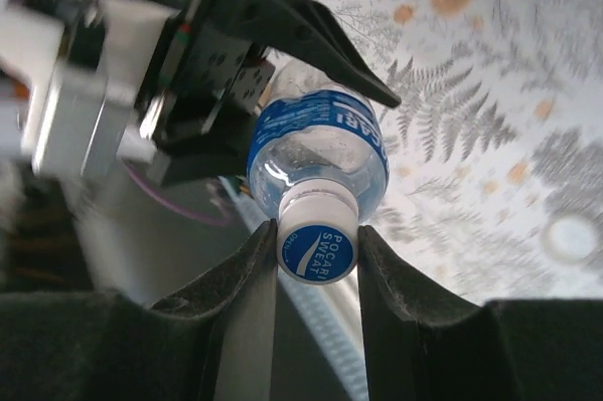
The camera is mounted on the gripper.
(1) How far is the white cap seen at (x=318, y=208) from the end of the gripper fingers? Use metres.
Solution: 0.019 m
